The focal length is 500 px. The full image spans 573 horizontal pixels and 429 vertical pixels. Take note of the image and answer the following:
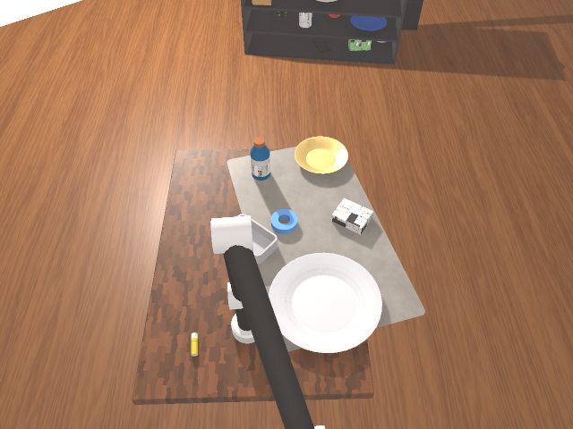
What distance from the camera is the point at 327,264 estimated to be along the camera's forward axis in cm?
123.0

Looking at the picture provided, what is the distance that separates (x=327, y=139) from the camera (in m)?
1.511

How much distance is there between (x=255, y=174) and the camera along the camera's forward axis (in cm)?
141.7

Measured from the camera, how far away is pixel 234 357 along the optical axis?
1.092m

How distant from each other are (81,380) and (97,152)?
1179mm

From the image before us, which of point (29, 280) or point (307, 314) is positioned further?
point (29, 280)

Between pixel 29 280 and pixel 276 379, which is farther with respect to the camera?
pixel 29 280

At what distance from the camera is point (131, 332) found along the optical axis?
1.871m

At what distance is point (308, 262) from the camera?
4.037 feet

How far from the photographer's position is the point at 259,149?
4.436ft

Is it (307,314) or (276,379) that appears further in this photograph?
(307,314)

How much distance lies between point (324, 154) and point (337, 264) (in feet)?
1.330

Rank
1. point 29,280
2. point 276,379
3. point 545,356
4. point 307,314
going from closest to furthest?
1. point 276,379
2. point 307,314
3. point 545,356
4. point 29,280

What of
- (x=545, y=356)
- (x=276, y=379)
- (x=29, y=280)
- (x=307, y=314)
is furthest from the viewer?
(x=29, y=280)

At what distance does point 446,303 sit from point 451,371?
277 mm

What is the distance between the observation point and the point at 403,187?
2.337 meters

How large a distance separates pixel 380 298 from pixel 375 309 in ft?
0.096

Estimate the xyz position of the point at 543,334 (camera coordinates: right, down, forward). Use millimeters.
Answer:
(967, 453, 1856)

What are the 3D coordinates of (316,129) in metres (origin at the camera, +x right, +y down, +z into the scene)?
(0.158, -0.448, 2.601)

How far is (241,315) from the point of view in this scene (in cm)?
104.2

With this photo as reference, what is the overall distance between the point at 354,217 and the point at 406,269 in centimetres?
83.4

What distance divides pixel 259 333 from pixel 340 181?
765mm

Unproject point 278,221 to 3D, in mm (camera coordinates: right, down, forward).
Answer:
(-20, 18, 1330)
